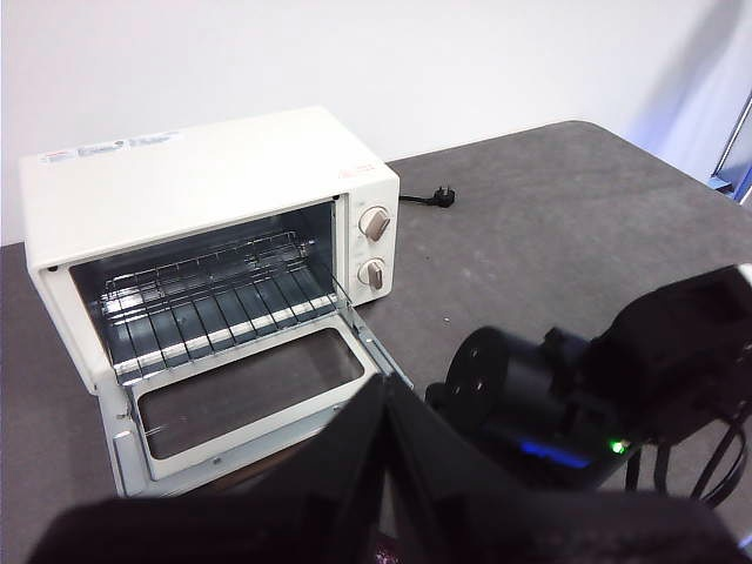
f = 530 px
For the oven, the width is 358 millimetres.
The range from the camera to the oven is 702 millimetres.
